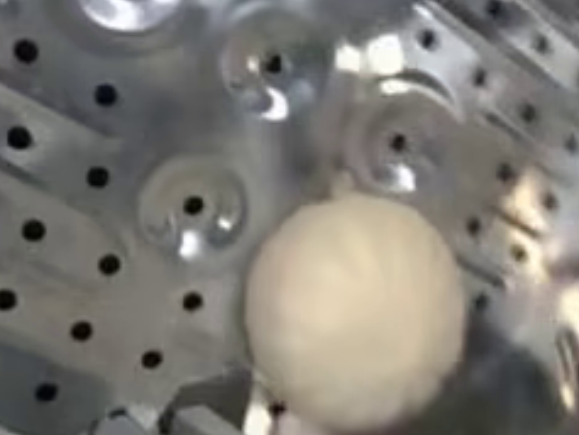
Q: Distance of the point at (396, 25) from the lens? Answer in a sentence.
A: The depth is 262 millimetres.
Q: If you measured from the camera, would the point at (470, 230) or the point at (67, 128) be closer? Answer in a sentence.
A: The point at (67, 128) is nearer the lens.
Q: If I'm looking through this camera, how far away is the point at (177, 277)? Answer in a sentence.
A: Its depth is about 269 millimetres.
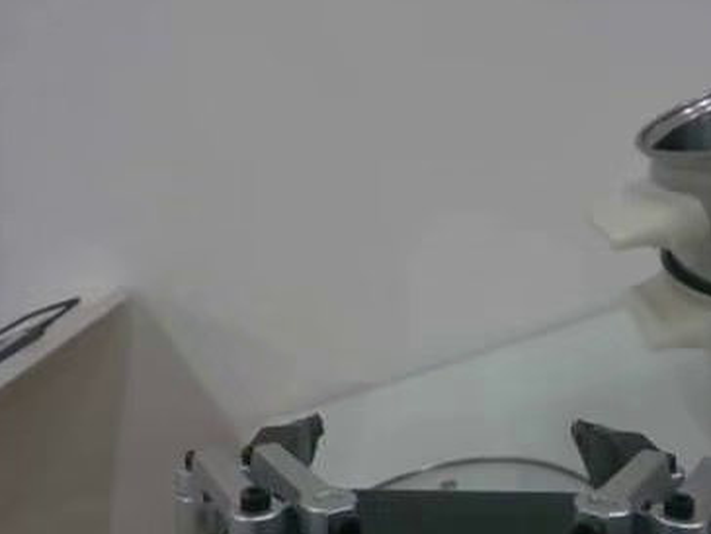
Q: Distance of the point at (452, 355) from the lens? Answer in a sentence.
A: The depth is 715 millimetres.
Q: If I'm looking through this camera, how far away is the point at (258, 400)? Answer in a sentence.
A: Its depth is about 764 millimetres.
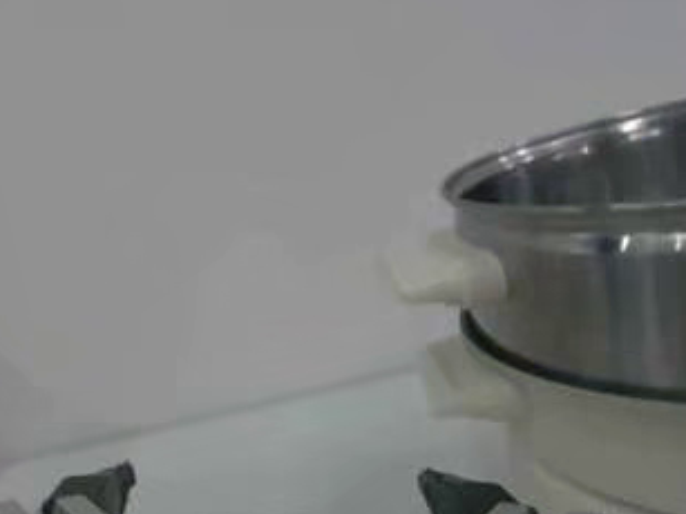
Q: Distance of the point at (477, 144) from the lens? Answer in a sentence.
A: The depth is 696 millimetres.
Q: If I'm looking through this camera, how far away is the point at (144, 249)? Answer in a sentence.
A: Its depth is about 679 millimetres.
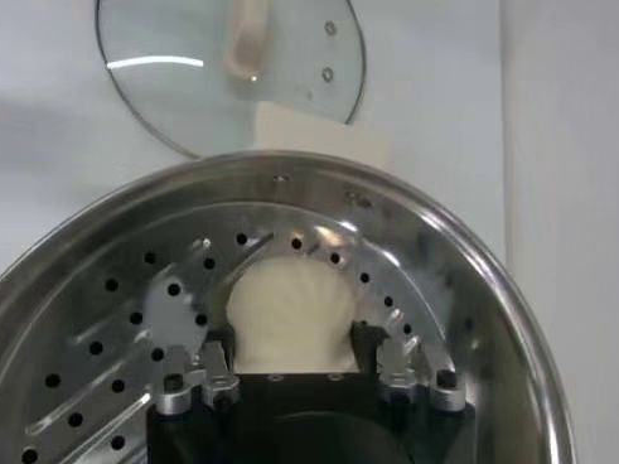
Q: Distance of the perforated floor at (124, 328) from the lens? Answer in a sentence.
A: The depth is 214 millimetres.
Q: If I'm looking through this camera, how far away is the steamed baozi at (290, 303)? Answer in a sentence.
A: Its depth is about 240 millimetres.
